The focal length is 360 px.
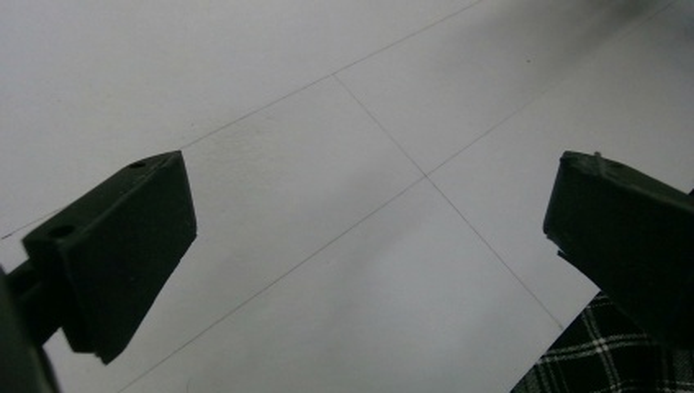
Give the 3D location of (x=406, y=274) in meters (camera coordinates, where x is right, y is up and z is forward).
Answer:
(0.031, -0.040, 0.186)

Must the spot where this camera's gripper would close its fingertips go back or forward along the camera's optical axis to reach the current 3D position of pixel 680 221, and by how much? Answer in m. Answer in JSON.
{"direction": "back", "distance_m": 0.045}

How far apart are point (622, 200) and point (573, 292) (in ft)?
0.483

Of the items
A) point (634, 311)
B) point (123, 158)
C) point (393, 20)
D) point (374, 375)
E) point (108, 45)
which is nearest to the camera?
point (634, 311)

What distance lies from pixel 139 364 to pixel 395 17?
10.53 inches

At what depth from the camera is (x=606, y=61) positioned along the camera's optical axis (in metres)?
0.273

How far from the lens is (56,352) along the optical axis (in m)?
0.151

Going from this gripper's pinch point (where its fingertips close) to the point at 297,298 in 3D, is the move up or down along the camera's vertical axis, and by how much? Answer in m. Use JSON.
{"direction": "down", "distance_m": 0.055}

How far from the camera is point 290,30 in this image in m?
0.248

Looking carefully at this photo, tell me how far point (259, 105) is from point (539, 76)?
20.1 cm

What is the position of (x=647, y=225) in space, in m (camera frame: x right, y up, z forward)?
(0.058, -0.005, 0.068)

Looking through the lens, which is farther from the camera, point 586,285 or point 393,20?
point 393,20

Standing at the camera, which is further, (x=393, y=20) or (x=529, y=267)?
(x=393, y=20)

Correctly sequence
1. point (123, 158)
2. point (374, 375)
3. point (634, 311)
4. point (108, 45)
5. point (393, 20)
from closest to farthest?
point (634, 311), point (374, 375), point (123, 158), point (108, 45), point (393, 20)

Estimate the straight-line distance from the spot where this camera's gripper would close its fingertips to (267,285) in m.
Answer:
0.093

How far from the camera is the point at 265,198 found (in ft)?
0.635

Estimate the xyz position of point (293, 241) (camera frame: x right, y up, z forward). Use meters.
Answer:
(-0.028, -0.023, 0.186)

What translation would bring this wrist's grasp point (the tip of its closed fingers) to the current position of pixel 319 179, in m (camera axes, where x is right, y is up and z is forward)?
(-0.020, 0.005, 0.095)

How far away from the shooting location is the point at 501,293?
0.188 metres

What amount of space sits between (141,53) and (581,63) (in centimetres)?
31.4

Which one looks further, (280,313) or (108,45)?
(108,45)

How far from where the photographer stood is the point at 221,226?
184 mm

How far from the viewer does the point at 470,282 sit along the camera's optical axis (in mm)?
188

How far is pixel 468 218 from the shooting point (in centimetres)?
20.4

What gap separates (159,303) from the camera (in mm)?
165

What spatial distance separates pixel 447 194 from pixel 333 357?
0.110 metres

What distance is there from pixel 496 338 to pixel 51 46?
1.011 feet
